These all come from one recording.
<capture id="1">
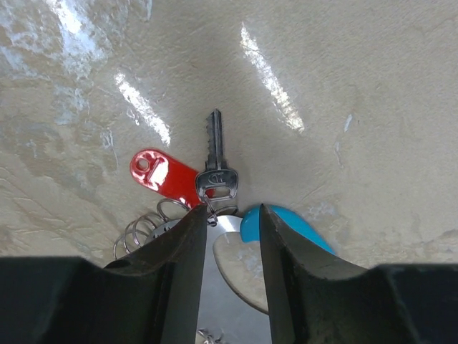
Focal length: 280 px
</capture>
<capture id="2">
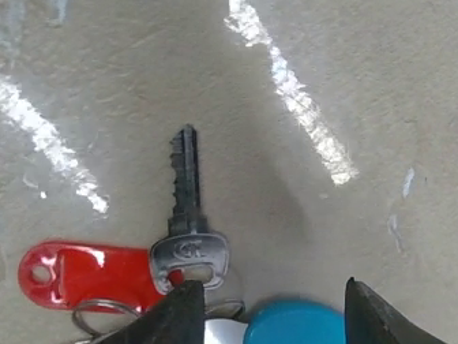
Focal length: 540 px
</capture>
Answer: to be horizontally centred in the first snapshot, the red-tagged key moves right.
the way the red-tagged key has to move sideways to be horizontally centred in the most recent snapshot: right.
